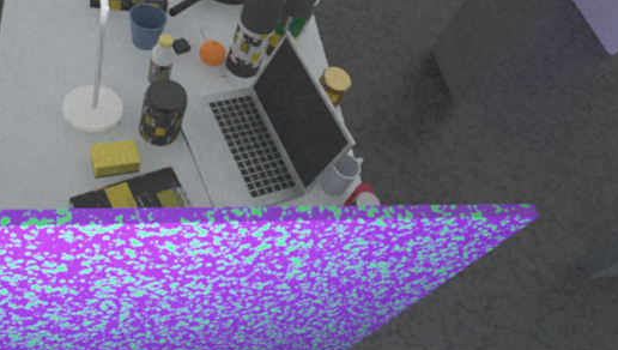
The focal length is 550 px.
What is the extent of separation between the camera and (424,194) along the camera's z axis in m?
2.327

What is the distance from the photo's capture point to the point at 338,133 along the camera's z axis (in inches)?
44.85

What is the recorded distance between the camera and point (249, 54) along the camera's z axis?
130.5 cm

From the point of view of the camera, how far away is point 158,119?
110.3 cm

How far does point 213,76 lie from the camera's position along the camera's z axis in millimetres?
1345

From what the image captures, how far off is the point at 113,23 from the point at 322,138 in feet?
2.010

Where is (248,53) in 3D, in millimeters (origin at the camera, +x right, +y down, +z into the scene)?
(-145, -292, 1302)

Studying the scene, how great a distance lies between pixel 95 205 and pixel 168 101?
0.247 metres

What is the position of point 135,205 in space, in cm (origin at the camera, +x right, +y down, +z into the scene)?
(-33.9, 5.9, 107.3)

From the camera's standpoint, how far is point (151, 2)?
1.354m

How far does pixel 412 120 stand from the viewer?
2.538 metres

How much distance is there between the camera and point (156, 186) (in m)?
1.110

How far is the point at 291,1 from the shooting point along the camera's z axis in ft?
4.242

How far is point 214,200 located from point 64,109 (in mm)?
374

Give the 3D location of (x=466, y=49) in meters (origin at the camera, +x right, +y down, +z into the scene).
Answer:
(0.741, -0.592, 2.614)
